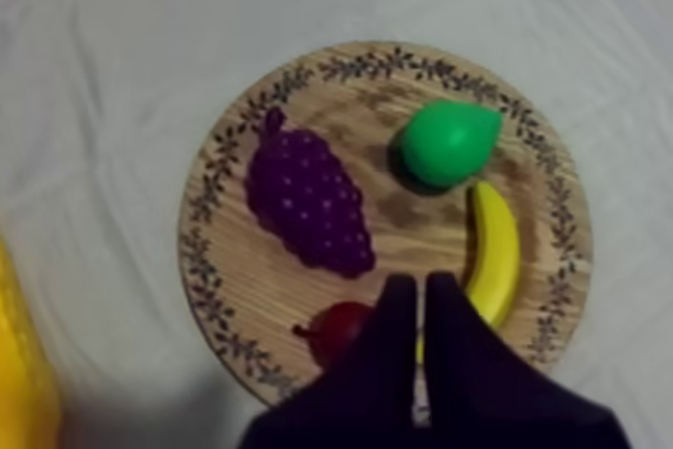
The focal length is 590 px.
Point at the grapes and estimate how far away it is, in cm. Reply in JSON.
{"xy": [308, 204], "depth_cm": 40.4}
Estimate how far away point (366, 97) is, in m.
0.489
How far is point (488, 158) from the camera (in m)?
0.487
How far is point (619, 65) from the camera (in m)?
0.558
